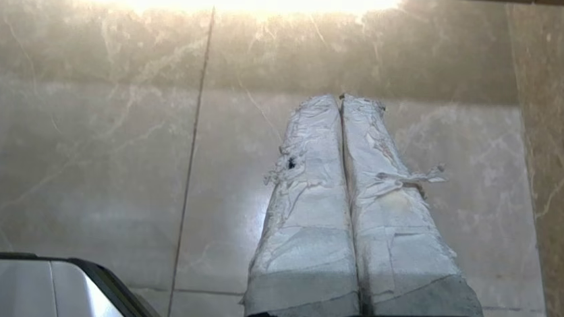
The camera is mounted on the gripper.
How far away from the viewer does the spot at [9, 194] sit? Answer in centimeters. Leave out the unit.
70.5
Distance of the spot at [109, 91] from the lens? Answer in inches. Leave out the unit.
29.7
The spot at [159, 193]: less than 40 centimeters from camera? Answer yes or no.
no
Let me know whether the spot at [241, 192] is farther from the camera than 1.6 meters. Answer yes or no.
no
